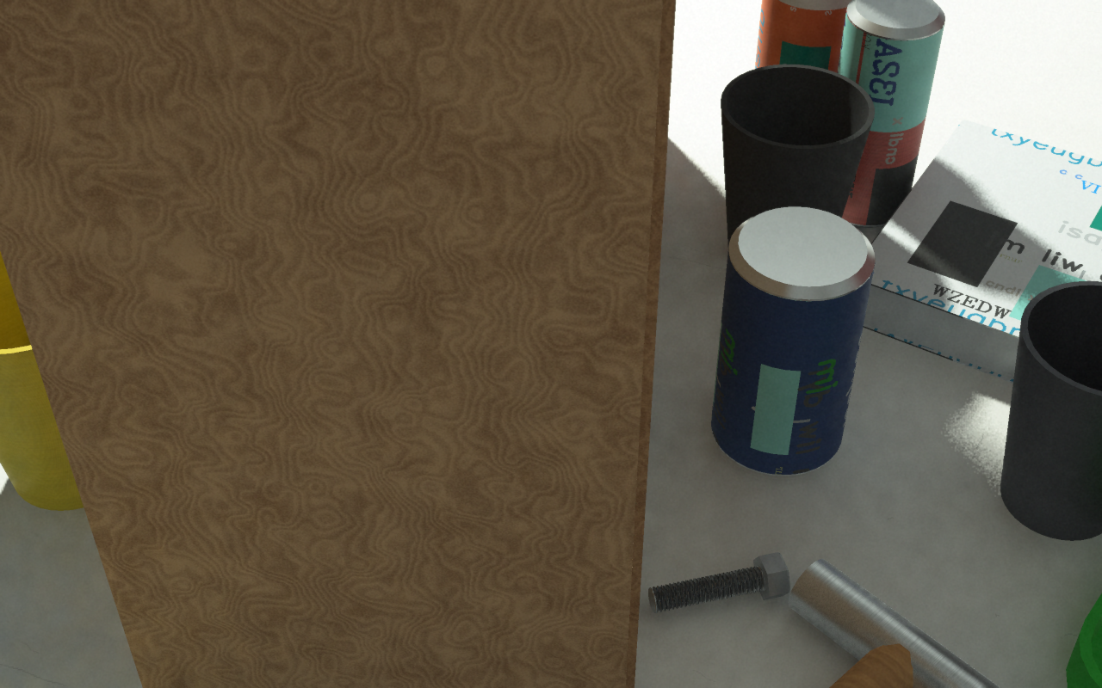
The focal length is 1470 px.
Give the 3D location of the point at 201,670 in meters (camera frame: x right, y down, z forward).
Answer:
(-0.141, 0.131, 0.592)

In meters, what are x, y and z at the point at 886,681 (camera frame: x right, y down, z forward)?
(0.139, 0.140, 0.609)

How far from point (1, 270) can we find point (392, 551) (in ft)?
0.917

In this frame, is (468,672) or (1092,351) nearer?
(468,672)

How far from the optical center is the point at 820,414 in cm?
69.7

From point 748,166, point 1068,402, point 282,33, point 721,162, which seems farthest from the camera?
point 721,162

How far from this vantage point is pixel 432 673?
580mm

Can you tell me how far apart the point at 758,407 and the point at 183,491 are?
28.9 centimetres

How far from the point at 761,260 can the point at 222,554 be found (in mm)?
271

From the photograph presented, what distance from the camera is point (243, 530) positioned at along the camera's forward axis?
0.530 meters

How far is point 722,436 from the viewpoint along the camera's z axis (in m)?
0.728

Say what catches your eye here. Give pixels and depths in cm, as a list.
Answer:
- cup [795,120]: 83.2 cm
- can [898,93]: 80.6 cm

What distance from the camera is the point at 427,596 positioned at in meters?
0.547

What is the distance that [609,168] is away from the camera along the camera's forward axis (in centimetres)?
40.9

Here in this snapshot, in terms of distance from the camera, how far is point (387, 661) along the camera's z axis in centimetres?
57.7

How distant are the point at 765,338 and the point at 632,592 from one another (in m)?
0.167

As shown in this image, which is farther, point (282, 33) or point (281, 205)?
point (281, 205)

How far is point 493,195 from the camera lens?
0.419 meters
